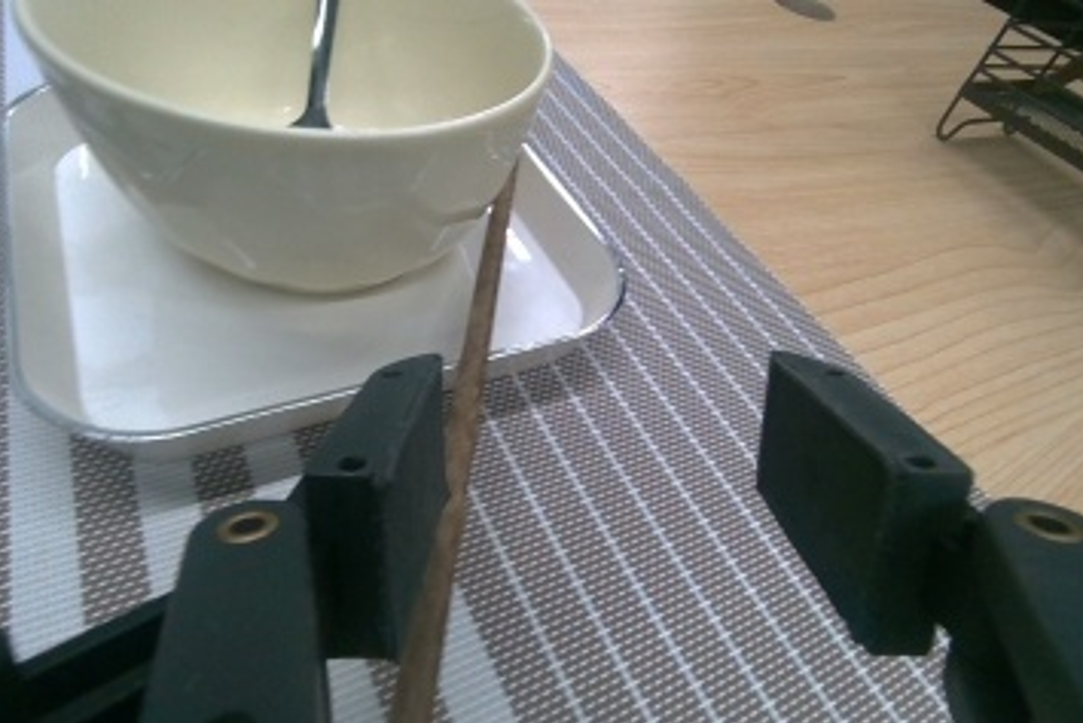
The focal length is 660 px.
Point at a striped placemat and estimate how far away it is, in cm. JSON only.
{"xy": [642, 617], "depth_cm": 14.7}
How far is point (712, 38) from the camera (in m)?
0.40
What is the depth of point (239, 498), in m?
0.15
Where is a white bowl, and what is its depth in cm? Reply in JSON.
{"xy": [318, 208], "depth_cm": 14.2}
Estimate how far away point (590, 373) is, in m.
0.19
